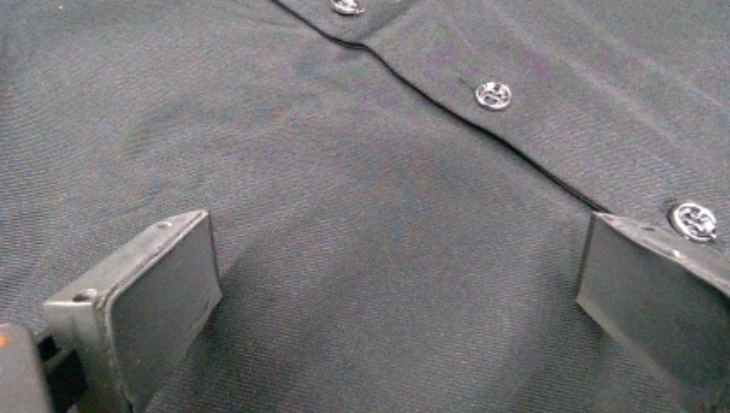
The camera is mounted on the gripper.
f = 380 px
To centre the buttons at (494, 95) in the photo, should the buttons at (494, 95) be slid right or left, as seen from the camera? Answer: left
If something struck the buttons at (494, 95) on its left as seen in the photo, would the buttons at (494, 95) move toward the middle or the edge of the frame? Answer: the edge
